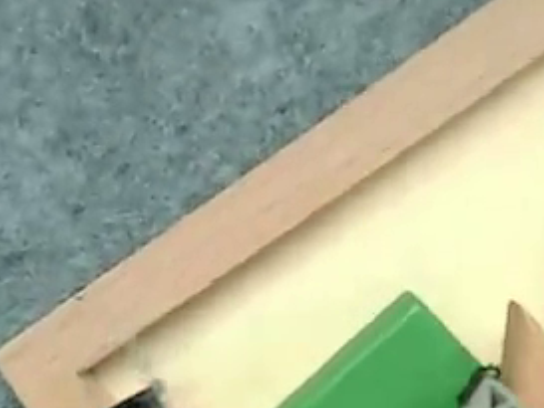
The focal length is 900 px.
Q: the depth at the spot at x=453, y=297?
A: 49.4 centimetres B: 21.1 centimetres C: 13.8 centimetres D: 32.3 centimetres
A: C
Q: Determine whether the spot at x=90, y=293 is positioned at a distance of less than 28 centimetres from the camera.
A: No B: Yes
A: B
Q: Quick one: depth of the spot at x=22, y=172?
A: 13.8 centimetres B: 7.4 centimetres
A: A
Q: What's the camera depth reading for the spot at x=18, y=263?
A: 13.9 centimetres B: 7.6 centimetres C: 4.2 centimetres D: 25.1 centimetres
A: A
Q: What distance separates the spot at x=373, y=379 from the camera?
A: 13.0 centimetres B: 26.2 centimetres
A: A
